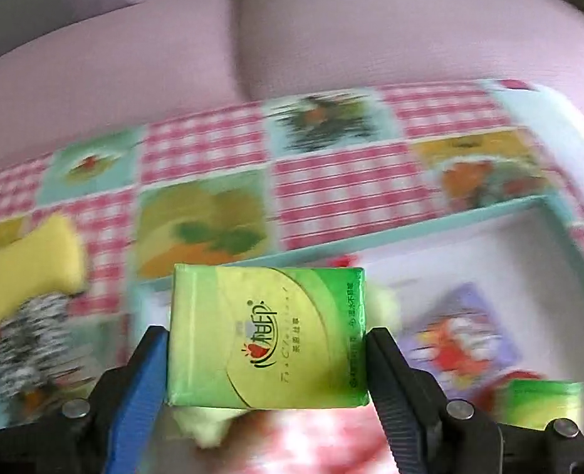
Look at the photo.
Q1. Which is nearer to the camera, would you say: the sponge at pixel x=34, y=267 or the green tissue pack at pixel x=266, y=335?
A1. green tissue pack

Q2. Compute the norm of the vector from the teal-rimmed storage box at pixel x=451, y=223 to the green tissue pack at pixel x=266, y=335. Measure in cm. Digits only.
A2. 17.1

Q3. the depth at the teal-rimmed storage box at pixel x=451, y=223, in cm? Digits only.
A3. 23.7

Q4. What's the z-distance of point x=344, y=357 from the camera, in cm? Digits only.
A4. 11.2

